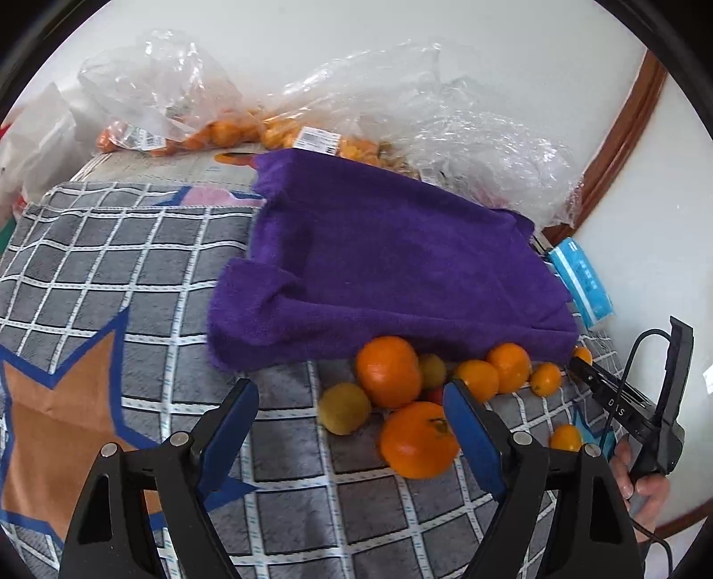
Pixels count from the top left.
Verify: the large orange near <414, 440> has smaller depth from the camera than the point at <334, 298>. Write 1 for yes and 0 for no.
1

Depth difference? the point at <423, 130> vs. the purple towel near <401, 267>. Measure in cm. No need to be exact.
8 cm

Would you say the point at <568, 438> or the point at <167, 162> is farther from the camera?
The point at <167, 162>

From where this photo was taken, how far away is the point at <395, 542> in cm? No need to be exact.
10 cm

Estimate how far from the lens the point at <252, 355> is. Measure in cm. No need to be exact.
13 cm

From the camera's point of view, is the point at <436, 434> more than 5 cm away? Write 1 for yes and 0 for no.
1

